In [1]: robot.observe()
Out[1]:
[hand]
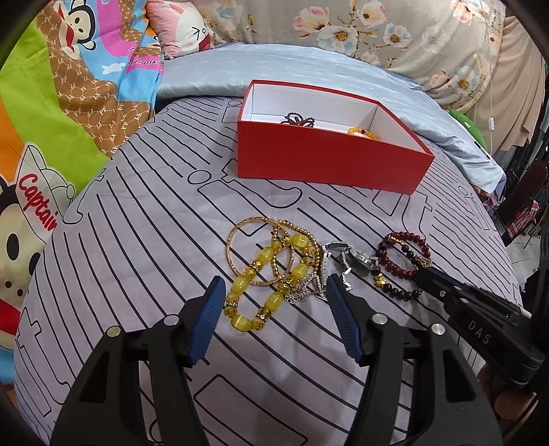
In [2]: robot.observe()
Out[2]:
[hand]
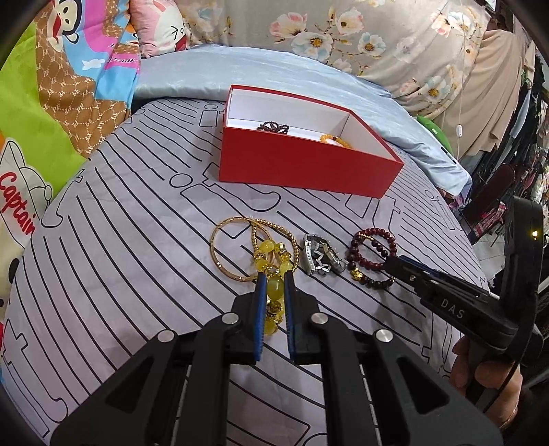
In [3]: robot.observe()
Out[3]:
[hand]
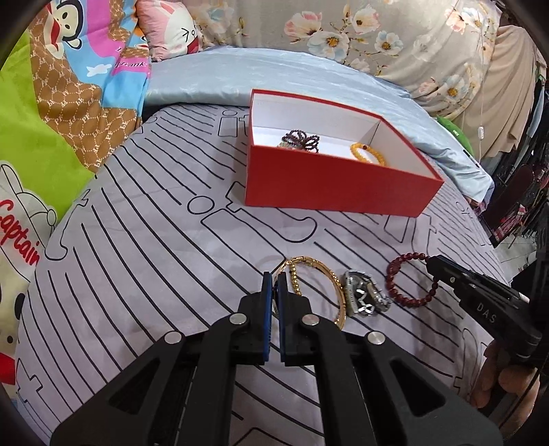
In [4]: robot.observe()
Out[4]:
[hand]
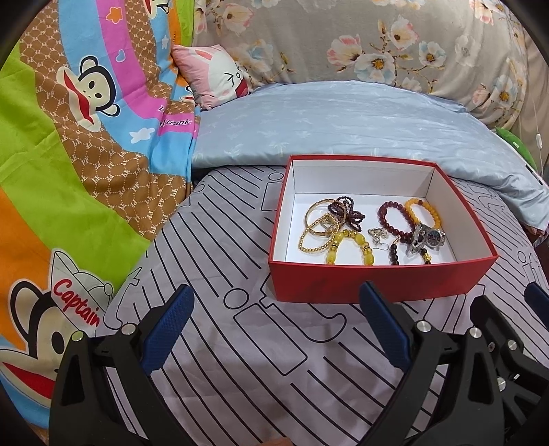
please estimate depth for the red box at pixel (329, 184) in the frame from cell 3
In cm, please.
18.6 cm

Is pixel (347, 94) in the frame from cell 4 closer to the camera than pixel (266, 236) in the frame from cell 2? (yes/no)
no

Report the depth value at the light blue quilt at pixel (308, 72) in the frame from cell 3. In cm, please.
61.5 cm

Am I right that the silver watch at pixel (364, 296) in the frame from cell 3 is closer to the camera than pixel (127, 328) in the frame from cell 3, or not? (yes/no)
no

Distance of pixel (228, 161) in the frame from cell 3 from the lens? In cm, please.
24.1 cm

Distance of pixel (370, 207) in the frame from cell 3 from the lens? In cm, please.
21.6 cm

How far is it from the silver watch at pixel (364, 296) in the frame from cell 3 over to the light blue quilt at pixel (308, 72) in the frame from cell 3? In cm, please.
76.1 cm

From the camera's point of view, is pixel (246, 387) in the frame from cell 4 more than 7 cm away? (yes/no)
yes

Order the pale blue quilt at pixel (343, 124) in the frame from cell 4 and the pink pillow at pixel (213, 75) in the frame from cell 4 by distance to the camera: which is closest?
the pale blue quilt

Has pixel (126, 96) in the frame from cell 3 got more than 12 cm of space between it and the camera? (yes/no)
yes

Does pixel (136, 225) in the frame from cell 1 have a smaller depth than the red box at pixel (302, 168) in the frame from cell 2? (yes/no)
yes

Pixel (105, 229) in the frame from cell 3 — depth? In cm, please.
14.8 cm

